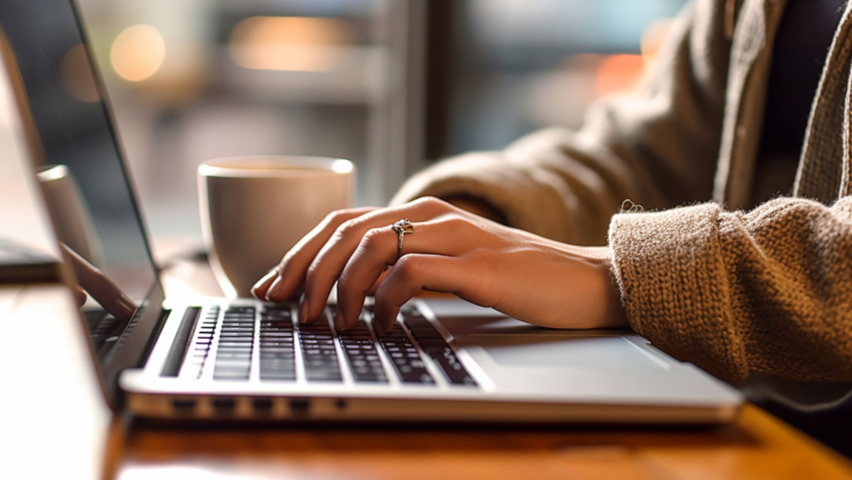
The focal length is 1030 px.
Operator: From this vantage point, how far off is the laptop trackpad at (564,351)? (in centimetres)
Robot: 41.8
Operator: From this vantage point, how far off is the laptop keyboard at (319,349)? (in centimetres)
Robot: 40.6
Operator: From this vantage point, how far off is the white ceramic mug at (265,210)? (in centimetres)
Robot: 53.4
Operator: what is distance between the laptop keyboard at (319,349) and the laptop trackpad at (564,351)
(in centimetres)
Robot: 9.9
